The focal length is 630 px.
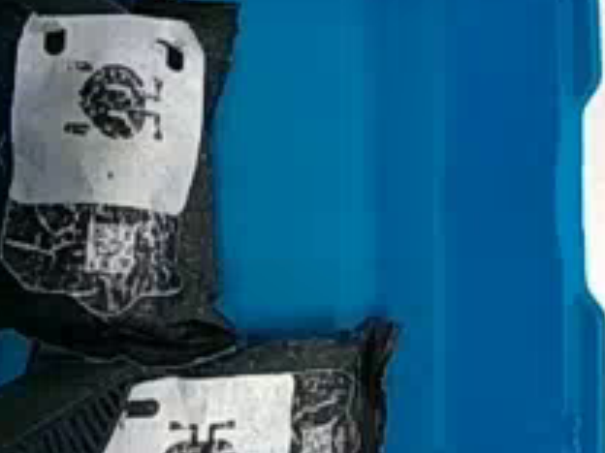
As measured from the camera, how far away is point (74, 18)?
0.19 m

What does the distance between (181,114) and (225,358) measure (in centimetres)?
8.2

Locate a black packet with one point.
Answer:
[106,114]

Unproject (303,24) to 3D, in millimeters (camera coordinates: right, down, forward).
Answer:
(1, -85, 260)

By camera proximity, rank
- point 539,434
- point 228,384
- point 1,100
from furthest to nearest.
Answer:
point 539,434 → point 228,384 → point 1,100

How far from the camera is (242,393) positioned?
21.7 centimetres

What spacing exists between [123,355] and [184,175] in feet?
0.19

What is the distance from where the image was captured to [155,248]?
0.20 metres

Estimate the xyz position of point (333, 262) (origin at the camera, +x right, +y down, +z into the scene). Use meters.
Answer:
(0.013, 0.015, 0.267)

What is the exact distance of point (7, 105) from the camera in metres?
0.19

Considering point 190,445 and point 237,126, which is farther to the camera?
point 237,126

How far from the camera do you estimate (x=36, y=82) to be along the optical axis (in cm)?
18.8

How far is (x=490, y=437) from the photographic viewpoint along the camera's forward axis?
263 millimetres

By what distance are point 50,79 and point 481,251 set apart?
0.18m

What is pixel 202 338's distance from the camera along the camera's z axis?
20.7 centimetres

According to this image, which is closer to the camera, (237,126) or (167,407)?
(167,407)

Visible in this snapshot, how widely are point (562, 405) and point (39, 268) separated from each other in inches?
7.40

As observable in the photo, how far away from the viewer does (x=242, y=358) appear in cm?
22.0
